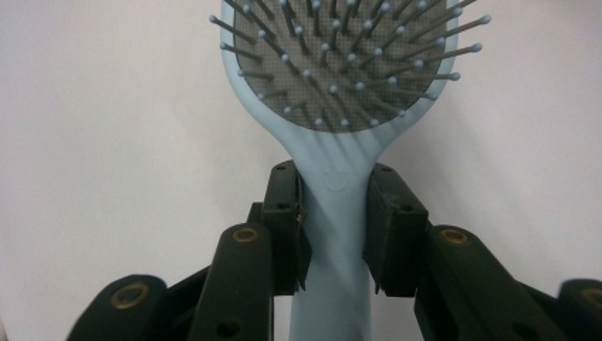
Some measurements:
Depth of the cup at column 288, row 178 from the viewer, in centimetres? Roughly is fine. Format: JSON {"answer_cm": null}
Find the hairbrush. Give the pixel, then the depth in centimetres. Format: JSON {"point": [334, 206], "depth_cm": 9}
